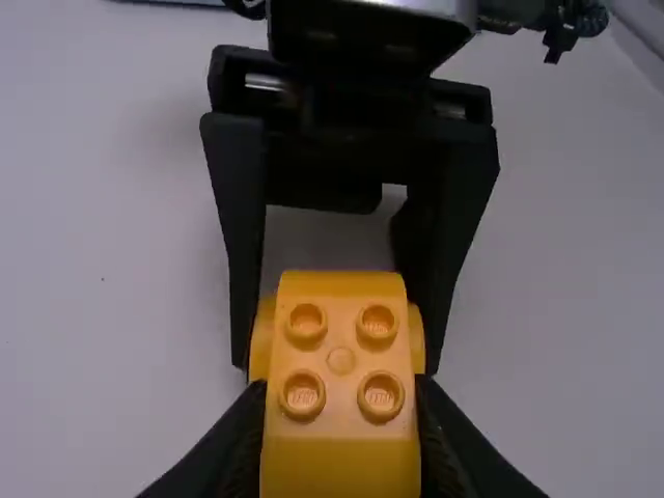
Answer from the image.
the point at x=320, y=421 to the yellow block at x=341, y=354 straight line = 0.015 meters.
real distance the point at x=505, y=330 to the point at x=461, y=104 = 0.094 meters.
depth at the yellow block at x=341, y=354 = 0.089 meters.
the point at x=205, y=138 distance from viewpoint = 0.123 meters.
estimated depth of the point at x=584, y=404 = 0.152 meters.
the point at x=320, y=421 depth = 0.082 meters.
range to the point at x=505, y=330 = 0.171 meters.
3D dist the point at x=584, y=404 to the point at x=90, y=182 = 0.251 meters.
